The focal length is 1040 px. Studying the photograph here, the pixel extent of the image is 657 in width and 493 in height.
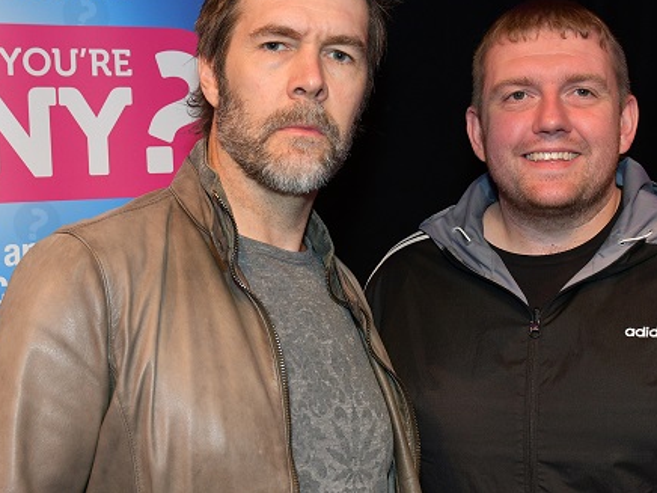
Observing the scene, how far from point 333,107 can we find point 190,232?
38 centimetres

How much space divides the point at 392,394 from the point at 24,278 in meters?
0.76

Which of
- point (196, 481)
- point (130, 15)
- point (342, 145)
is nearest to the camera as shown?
point (196, 481)

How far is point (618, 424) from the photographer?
210 cm

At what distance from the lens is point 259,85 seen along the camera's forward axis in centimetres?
197

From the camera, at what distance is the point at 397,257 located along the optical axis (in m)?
2.54

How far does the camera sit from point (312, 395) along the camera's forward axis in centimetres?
187

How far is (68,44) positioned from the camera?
8.65ft

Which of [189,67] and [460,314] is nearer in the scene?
[460,314]

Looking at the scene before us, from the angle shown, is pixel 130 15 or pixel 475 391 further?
pixel 130 15

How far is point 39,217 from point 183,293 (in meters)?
0.98

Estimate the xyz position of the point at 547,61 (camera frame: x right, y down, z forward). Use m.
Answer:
(0.49, -0.41, 2.31)

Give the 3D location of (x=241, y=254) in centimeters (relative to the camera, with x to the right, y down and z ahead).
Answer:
(-16, 1, 196)

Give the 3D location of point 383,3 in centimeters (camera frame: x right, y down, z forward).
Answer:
(12, -52, 225)

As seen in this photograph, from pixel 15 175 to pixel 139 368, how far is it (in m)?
1.08

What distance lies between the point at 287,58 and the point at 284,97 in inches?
3.5

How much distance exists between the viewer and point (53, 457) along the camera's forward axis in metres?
1.59

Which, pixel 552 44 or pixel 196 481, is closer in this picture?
pixel 196 481

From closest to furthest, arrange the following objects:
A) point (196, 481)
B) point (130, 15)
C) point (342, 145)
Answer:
point (196, 481), point (342, 145), point (130, 15)

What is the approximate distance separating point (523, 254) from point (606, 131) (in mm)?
326

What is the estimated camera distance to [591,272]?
2.19 meters

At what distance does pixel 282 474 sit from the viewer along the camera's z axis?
5.71ft

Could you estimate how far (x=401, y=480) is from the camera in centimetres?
199
